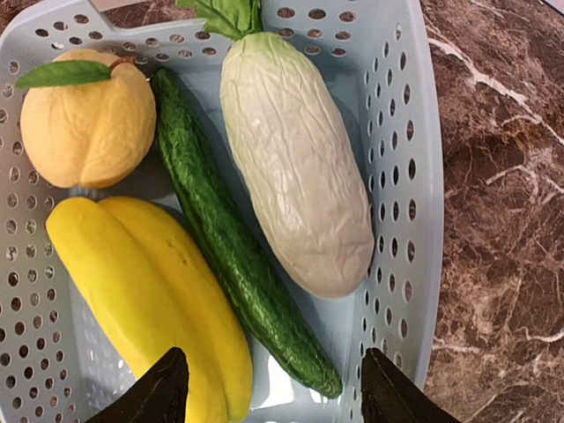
Q1. Is it a move to the right to line the TCP up with the yellow banana at (179, 259)?
A1. No.

Q2. How far forward of the tool tip is the yellow banana at (179, 259), along the tool axis in inches?
A2. 2.1

